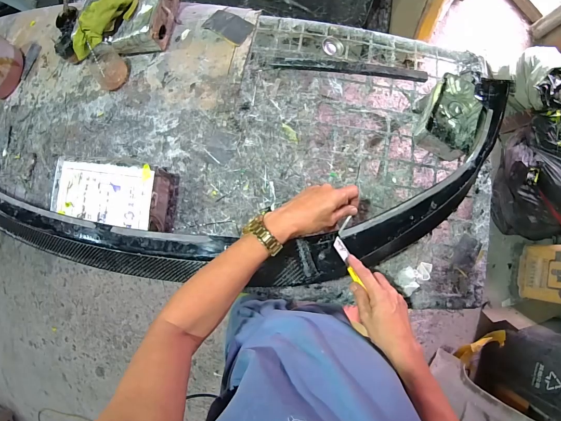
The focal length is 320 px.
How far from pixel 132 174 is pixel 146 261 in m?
0.15

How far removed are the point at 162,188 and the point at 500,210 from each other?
156.7 centimetres

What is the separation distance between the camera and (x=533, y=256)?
128.0 cm

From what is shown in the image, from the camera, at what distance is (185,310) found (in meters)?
0.37

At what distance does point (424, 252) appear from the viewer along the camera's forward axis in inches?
23.63

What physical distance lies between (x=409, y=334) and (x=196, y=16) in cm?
80.6

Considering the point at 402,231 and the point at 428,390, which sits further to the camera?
the point at 402,231

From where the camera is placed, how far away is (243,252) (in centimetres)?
41.3

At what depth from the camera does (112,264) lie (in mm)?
538

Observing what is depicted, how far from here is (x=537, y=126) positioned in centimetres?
115.3

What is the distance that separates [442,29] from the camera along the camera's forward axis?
5.229 feet

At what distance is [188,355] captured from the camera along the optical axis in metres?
0.33

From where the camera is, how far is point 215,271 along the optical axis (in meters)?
0.40

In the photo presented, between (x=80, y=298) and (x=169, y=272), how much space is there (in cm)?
121.8

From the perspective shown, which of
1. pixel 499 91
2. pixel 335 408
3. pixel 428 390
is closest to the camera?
pixel 335 408

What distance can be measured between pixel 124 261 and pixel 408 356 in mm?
492

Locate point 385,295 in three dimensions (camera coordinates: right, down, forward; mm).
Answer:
(149, 127, 437)

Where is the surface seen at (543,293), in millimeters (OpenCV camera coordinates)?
(1302, 463, 1173)

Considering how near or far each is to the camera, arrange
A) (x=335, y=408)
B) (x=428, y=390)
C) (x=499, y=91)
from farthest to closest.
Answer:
(x=499, y=91), (x=428, y=390), (x=335, y=408)

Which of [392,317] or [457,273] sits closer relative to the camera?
[392,317]

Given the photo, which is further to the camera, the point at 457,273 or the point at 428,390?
the point at 457,273

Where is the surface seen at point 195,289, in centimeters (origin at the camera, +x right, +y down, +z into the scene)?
(-11.0, 9.9, 38.4)

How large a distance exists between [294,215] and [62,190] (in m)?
0.47
